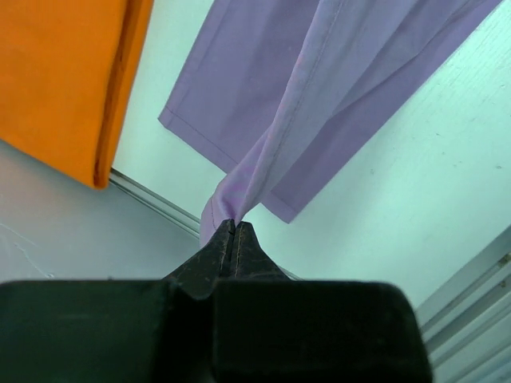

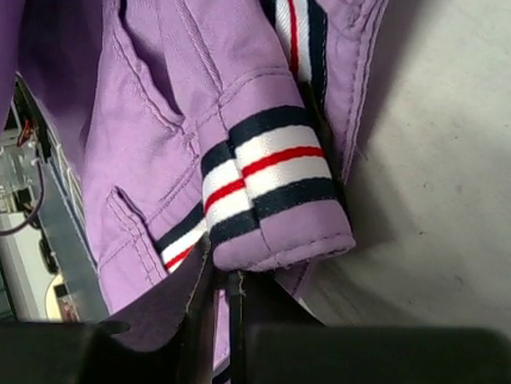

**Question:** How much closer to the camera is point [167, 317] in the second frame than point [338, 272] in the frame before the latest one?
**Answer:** 0.282 meters

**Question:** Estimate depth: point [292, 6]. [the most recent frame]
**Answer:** 0.098 meters

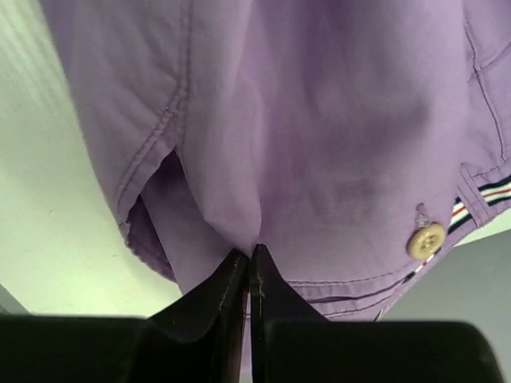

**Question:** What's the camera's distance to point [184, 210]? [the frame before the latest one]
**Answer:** 0.156 meters

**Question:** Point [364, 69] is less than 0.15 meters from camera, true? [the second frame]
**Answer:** yes

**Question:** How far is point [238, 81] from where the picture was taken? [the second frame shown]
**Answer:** 0.106 meters

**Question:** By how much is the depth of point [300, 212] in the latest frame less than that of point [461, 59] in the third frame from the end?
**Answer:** 0.106 meters

